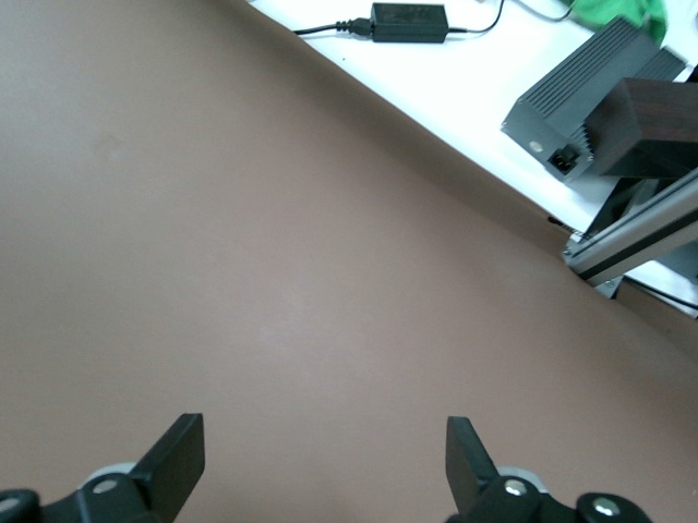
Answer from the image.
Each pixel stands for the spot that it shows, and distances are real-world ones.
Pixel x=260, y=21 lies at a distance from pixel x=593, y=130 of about 446 mm.
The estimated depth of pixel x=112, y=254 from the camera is 441 mm.
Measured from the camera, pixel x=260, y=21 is 566 mm away.
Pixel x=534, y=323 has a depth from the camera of 452 mm.
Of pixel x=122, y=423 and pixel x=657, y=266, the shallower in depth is pixel x=122, y=423.
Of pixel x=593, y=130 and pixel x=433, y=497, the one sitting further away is pixel x=593, y=130.
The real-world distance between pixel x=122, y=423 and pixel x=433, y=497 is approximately 295 mm.
